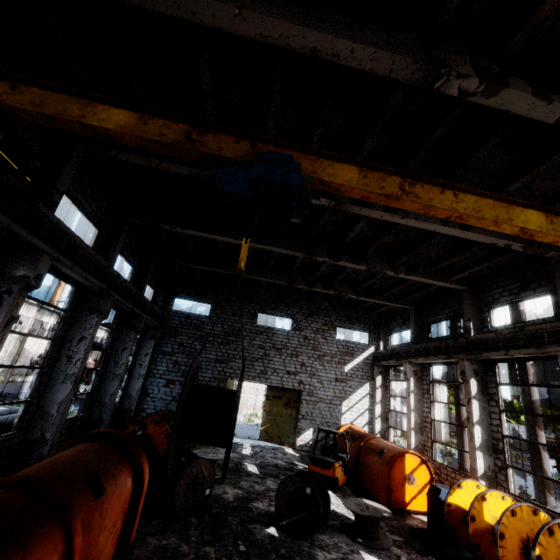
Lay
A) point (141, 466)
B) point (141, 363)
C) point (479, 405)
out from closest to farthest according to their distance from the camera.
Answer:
point (141, 466) → point (479, 405) → point (141, 363)

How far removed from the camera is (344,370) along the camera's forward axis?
70.2 feet

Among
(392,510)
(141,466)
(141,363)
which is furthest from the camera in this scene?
(141,363)

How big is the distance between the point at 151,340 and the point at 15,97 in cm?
1664

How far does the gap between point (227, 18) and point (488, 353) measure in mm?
14428

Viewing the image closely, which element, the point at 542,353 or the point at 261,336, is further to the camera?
the point at 261,336

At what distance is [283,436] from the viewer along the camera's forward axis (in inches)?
787

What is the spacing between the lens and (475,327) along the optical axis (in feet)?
45.3

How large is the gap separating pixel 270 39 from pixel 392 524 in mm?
14865

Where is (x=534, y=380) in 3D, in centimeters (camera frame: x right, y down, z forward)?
(1103, 435, 1215)

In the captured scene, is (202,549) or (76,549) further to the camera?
(202,549)

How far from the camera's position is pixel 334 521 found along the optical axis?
962cm

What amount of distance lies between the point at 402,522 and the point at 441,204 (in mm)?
11593

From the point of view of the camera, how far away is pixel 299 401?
20.5 meters

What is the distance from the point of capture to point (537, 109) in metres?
5.73

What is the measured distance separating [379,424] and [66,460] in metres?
19.8

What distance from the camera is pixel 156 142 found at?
17.4ft

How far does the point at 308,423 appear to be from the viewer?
19.8 m

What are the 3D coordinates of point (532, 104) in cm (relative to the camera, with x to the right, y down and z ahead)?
(509, -354, 564)

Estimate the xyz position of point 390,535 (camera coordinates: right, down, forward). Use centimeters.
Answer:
(368, 848, 931)

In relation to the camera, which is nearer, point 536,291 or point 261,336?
point 536,291

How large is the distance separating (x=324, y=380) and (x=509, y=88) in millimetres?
19145

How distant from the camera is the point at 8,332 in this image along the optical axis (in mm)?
6969
